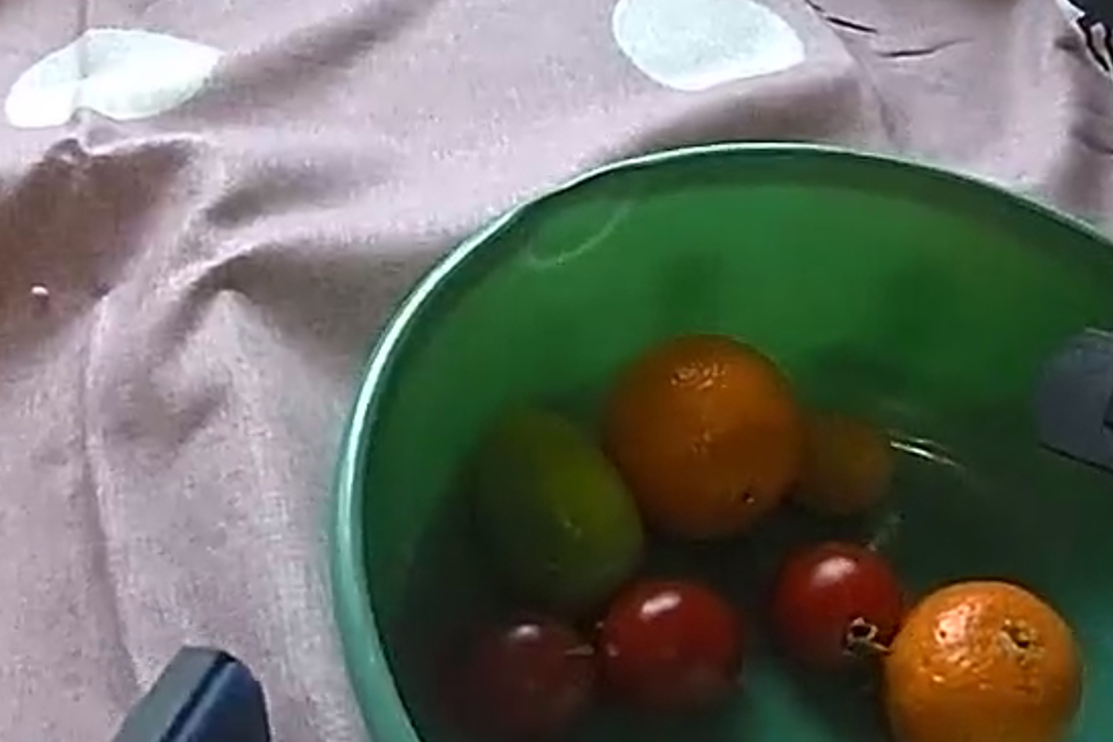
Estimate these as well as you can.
**Which way must the green bowl at (910, 294) move to reach the cherry tomato at (671, 643), left or right?
[a] right
[b] left**
[b] left

**Which way, up or down in the image, would the cherry tomato at (671, 643) have to slide to end up at the green bowl at (910, 294)?
[a] up
[b] down**
[a] up

**Does the width of the cherry tomato at (671, 643) exceed 0.5 inches?
[a] Yes
[b] No**
[a] Yes

